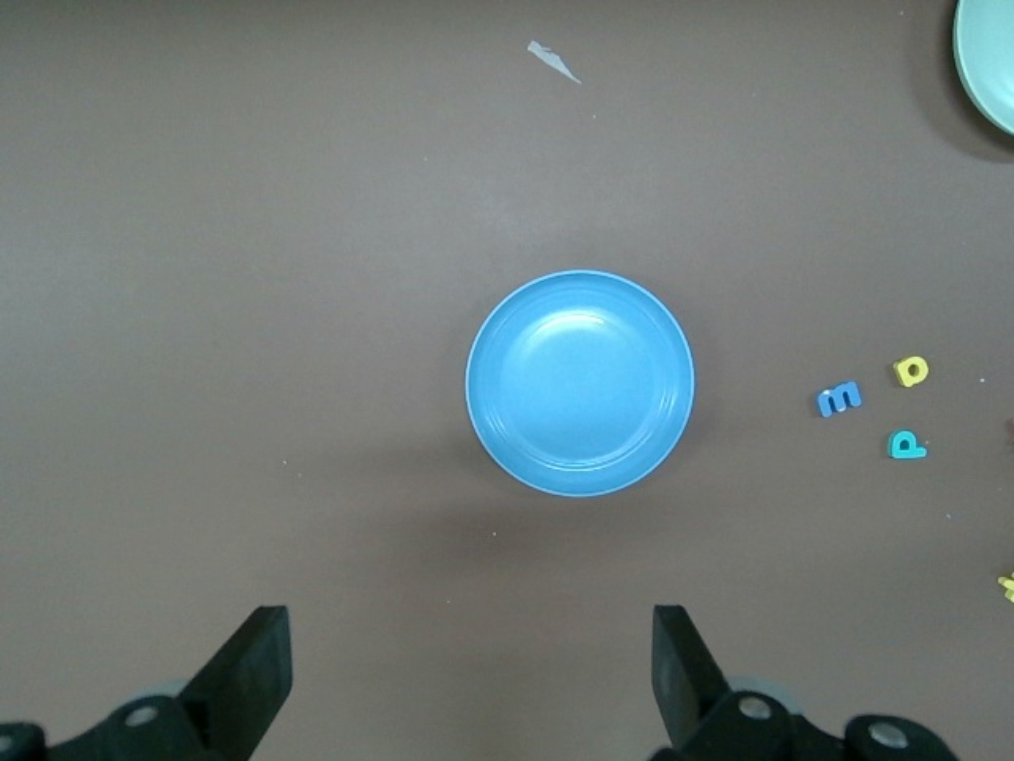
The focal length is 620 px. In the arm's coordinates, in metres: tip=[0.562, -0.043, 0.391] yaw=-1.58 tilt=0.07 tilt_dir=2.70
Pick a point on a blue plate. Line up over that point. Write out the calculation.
Blue plate: at (579, 379)
Where the gripper would land: (513, 390)
Error right in the picture ≈ 0.059 m
Error up in the picture ≈ 0.009 m
Picture right, in the arm's axes = (cos(yaw), sin(yaw)) = (cos(-1.58), sin(-1.58)) = (-0.009, -1.000)
Picture up, in the arm's axes = (-sin(yaw), cos(yaw)) = (1.000, -0.009)
Move = error right × picture right + error up × picture up = 0.059 × (-0.009, -1.000) + 0.009 × (1.000, -0.009) = (0.008, -0.059) m
Target = tip + move = (0.562, -0.043) + (0.008, -0.059) = (0.570, -0.102) m
Length of the move = √(0.008² + (-0.059)²) = 0.060 m
Lined up to begin with (within 0.02 m)? 0.060 ≥ 0.02, so no
